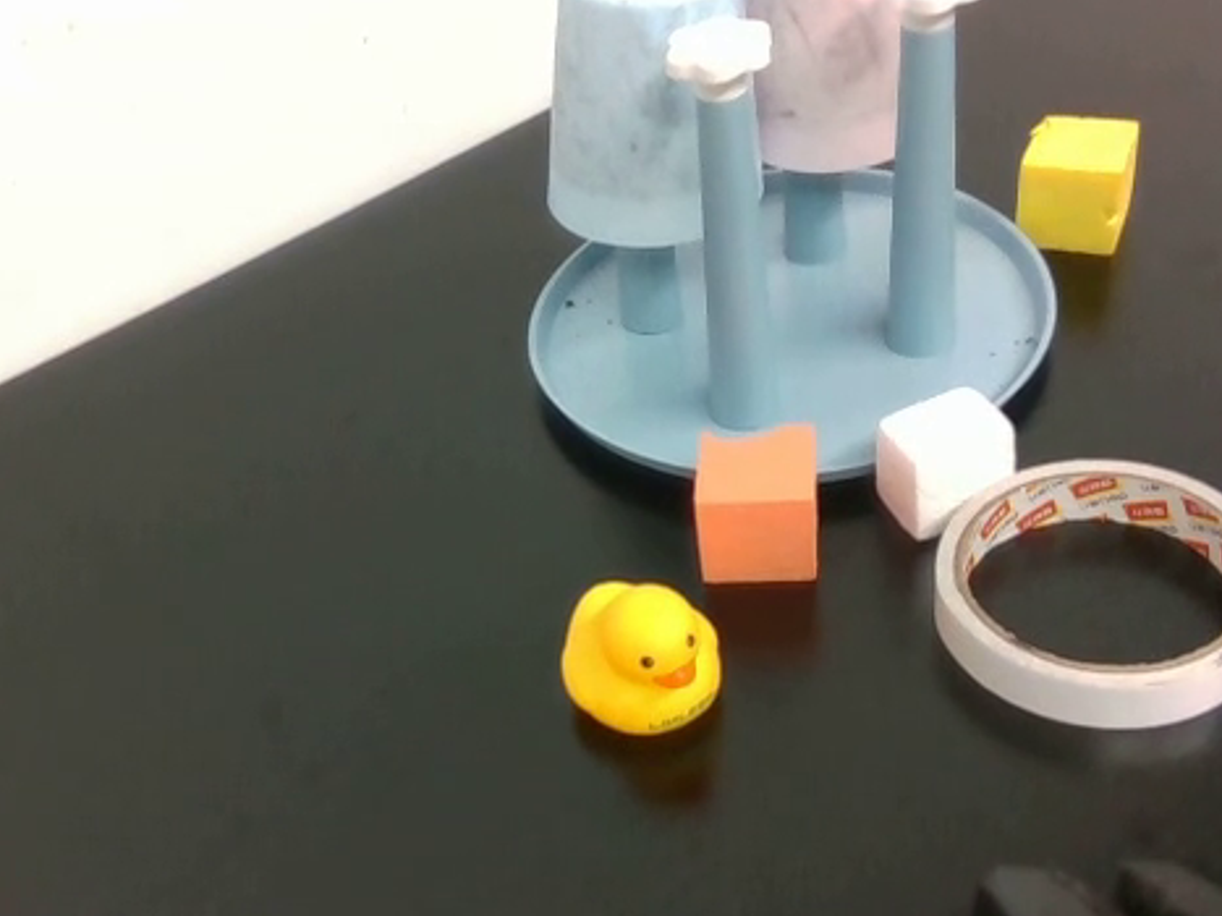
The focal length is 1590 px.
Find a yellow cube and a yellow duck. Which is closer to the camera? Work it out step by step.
Yellow cube: at (1079, 163), depth ≈ 63.2 cm
Yellow duck: at (642, 655), depth ≈ 48.1 cm
Compare the depths: 48.1 < 63.2
Closer to the camera: yellow duck
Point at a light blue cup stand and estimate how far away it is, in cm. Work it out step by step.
Location: (875, 289)
Edge pixels: (541, 383), (987, 208)
Size in pixels = √((987 - 541)² + (383 - 208)²) = 479 px
Actual size ≈ 20.2 cm
Distance = focal length · actual size / size in pixels = 1590 · 20.2 / 479 = 67.1 cm
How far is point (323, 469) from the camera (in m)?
0.622
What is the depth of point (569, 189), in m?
0.606
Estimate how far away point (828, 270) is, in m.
0.667
